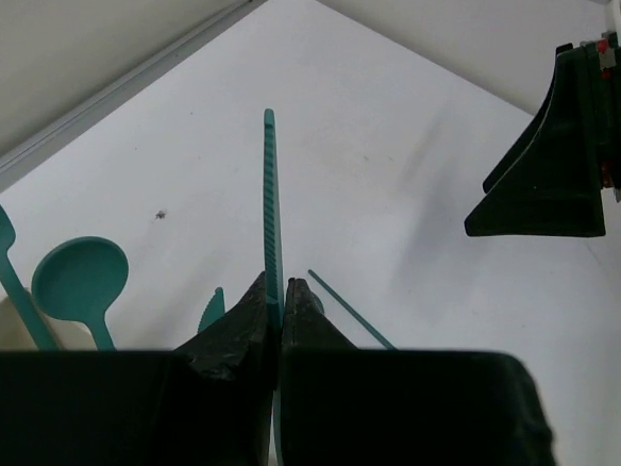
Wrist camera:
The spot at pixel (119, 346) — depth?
37.4 centimetres
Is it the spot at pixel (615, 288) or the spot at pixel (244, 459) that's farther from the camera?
the spot at pixel (615, 288)
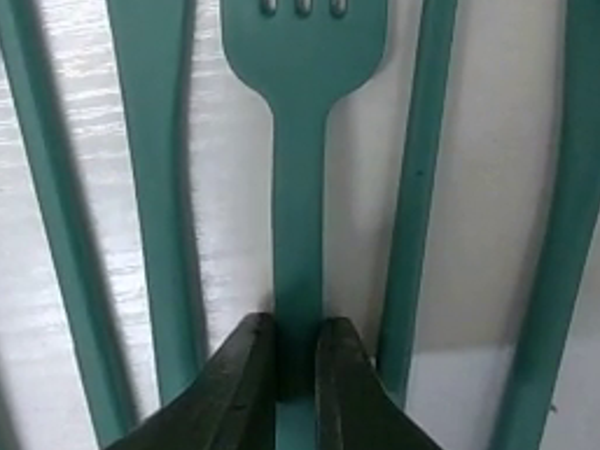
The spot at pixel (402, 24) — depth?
12.7 centimetres
